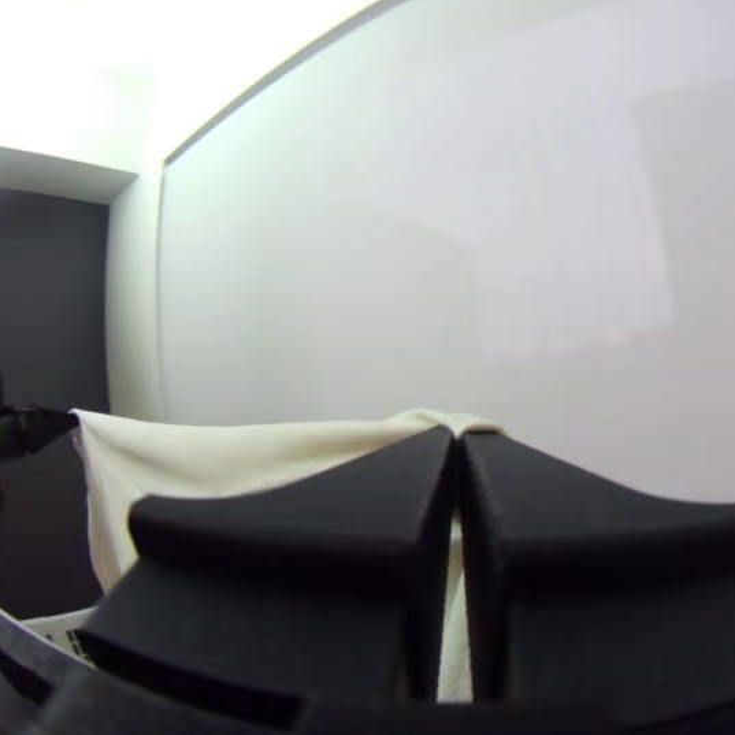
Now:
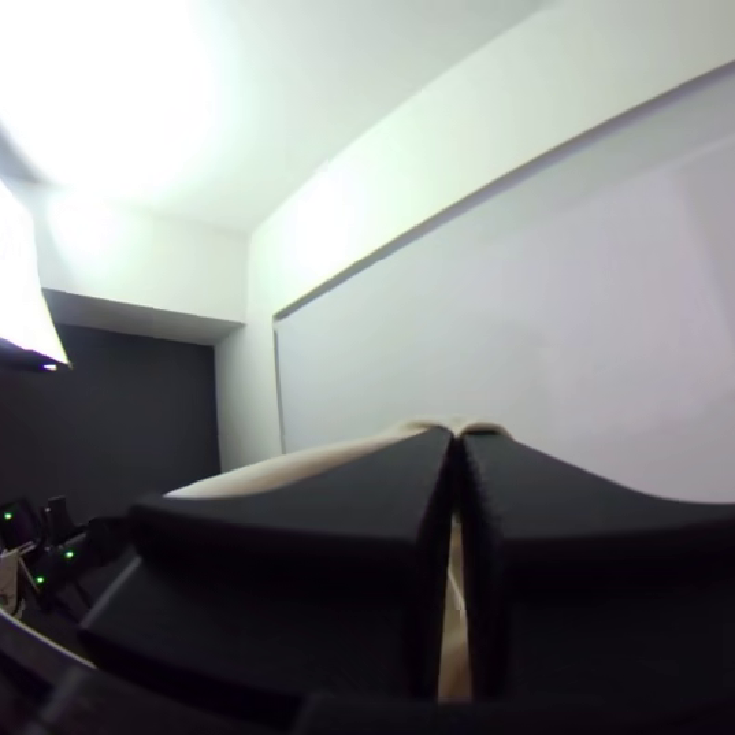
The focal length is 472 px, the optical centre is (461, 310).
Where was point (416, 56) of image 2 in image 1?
out of view
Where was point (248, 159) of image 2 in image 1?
out of view
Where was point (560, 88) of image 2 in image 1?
out of view
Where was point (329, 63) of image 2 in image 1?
out of view
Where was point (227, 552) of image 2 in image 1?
on the gripper
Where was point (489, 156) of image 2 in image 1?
out of view
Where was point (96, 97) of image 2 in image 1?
out of view
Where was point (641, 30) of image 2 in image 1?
out of view
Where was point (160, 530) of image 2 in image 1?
on the gripper
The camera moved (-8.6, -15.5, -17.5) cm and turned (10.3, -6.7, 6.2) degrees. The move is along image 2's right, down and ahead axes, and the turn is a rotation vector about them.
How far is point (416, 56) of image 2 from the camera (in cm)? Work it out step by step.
Same point in image 1: out of view, so can't triangulate
Depth ~ 112.0 cm
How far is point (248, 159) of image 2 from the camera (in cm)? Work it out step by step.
Same point in image 1: out of view, so can't triangulate
Depth ~ 137.7 cm
